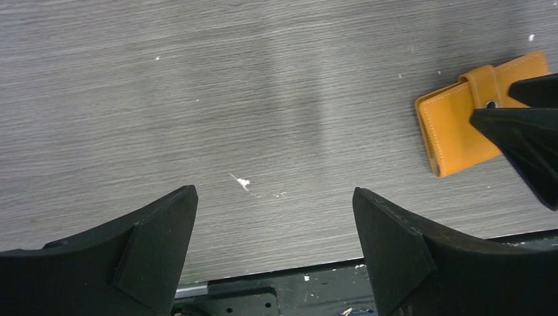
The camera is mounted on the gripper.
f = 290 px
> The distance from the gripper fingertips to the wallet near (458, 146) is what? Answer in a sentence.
From the fingertips, the distance to the wallet near (458, 146) comes to 0.184 meters.
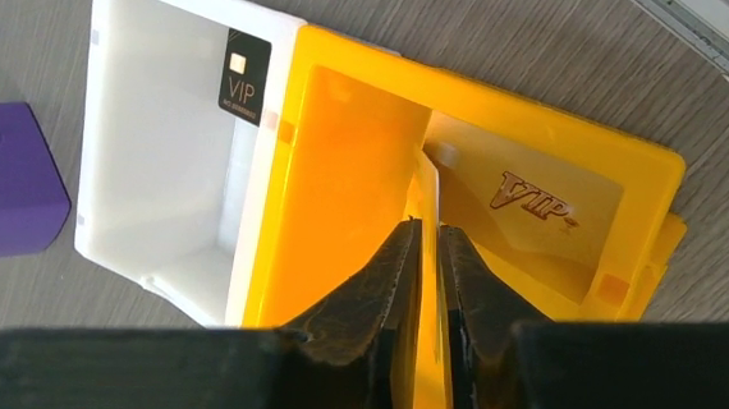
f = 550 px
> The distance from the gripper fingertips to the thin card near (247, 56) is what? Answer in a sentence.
From the fingertips, the distance to the thin card near (247, 56) comes to 0.173 meters.
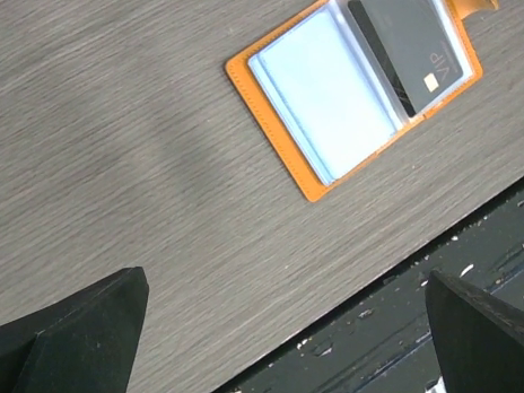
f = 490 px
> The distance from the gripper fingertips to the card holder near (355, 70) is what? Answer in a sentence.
From the fingertips, the distance to the card holder near (355, 70) comes to 0.199 meters.
